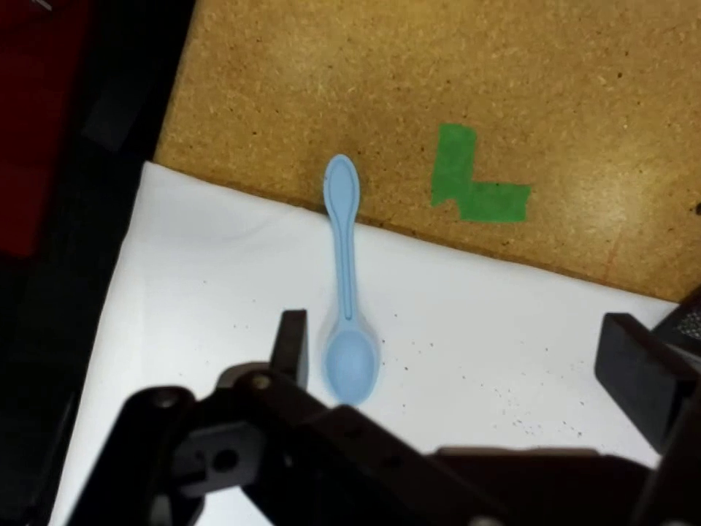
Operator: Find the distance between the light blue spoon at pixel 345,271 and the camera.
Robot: The depth is 12.3 inches.
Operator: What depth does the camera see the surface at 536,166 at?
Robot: The camera is 12.4 inches from the surface at 536,166.
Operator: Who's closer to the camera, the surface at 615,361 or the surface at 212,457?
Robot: Looks like the surface at 212,457.
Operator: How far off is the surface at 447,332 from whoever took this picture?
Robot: That's 12.9 inches.
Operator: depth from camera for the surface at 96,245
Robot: Around 38.8 inches.
